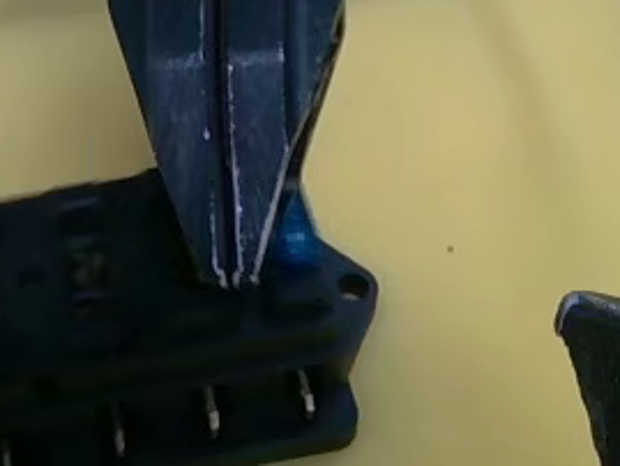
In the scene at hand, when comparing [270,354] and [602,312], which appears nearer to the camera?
[602,312]

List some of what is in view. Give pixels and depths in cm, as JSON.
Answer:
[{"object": "blue fuse", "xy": [291, 247], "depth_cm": 13.8}]

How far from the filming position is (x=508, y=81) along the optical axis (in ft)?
0.629

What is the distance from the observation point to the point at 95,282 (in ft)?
0.443

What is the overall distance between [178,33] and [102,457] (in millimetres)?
66

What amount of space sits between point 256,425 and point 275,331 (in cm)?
1.8

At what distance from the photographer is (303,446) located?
0.468 ft

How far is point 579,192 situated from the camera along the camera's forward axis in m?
0.174

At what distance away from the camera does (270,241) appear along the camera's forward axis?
4.90 inches

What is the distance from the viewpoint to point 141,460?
5.45 inches

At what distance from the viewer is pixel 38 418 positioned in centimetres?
13.4

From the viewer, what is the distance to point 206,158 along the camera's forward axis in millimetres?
116

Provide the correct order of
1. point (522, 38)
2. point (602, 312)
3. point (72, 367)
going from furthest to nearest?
1. point (522, 38)
2. point (72, 367)
3. point (602, 312)

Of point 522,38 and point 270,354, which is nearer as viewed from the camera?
point 270,354

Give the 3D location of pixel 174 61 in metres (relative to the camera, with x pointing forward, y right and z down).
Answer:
(0.117, -0.018, -0.022)

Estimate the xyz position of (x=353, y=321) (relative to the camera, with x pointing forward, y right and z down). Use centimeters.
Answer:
(13.8, 0.6, 1.3)

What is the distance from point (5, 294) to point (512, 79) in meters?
0.112
